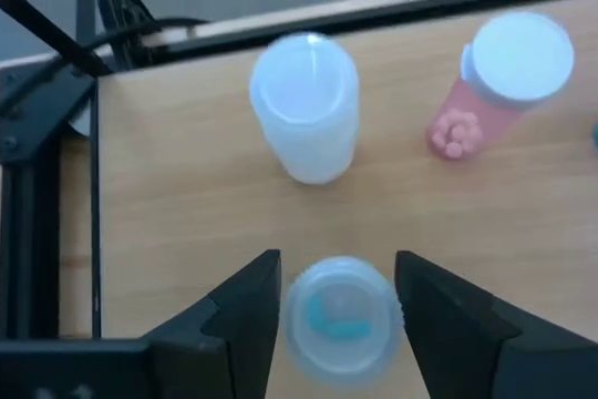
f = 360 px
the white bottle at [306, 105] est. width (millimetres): 32
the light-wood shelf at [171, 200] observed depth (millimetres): 165
